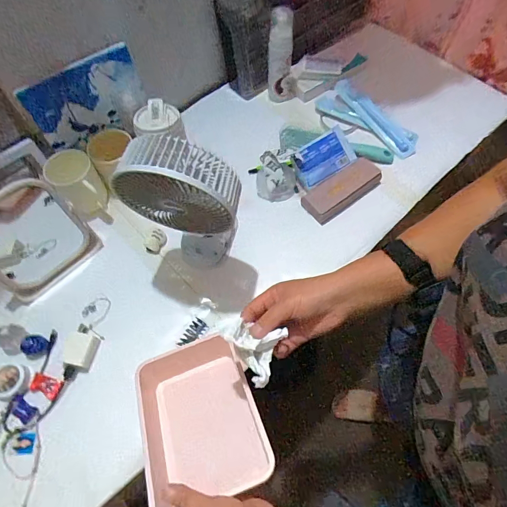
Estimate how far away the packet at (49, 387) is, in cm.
56.5
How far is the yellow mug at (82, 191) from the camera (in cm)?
68.5
